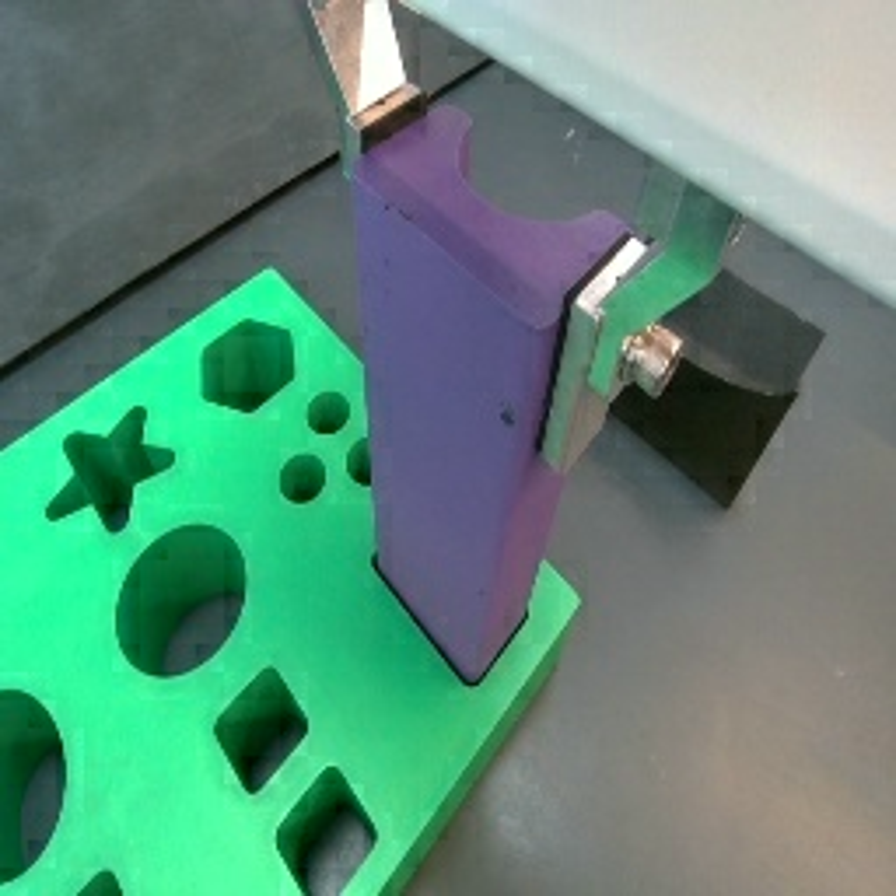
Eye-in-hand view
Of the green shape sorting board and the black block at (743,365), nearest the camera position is the green shape sorting board.
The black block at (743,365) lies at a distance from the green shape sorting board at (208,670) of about 33.5 centimeters.
